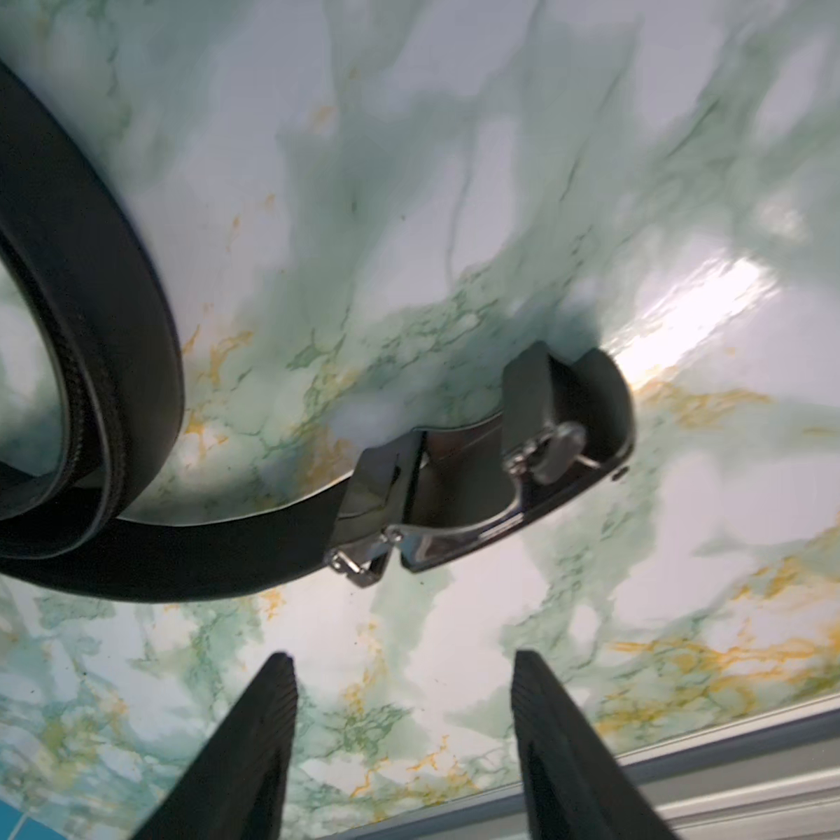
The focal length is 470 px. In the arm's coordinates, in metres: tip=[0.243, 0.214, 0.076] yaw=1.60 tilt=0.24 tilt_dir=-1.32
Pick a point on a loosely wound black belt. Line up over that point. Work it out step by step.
Loosely wound black belt: pixel (120, 374)
Where the gripper would land: (416, 570)
Gap right in the image ≈ -0.086 m
Gap up in the image ≈ 0.036 m
Image right, in the arm's axes = (cos(yaw), sin(yaw)) = (cos(1.60), sin(1.60)) = (-0.029, 1.000)
Image up, in the arm's axes = (-sin(yaw), cos(yaw)) = (-1.000, -0.029)
Move = gap right × image right + gap up × image up = -0.086 × (-0.029, 1.000) + 0.036 × (-1.000, -0.029) = (-0.034, -0.087) m
New position = tip + move = (0.243, 0.214) + (-0.034, -0.087) = (0.209, 0.127) m
Distance to move = √((-0.034)² + (-0.087)²) = 0.093 m
Lined up to begin with (within 0.02 m)? 0.093 ≥ 0.02, so no
